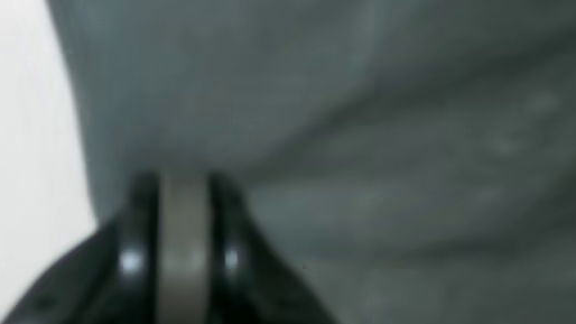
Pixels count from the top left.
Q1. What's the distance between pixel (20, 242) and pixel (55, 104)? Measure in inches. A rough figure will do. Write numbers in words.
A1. one inch

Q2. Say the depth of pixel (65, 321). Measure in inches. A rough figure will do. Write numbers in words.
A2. three inches

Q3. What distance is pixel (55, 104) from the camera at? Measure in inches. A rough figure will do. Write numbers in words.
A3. five inches

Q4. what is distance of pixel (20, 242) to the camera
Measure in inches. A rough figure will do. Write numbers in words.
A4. five inches

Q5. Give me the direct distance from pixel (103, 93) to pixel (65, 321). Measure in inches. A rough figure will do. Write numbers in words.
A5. two inches

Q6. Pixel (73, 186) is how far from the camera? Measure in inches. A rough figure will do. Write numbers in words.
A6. five inches

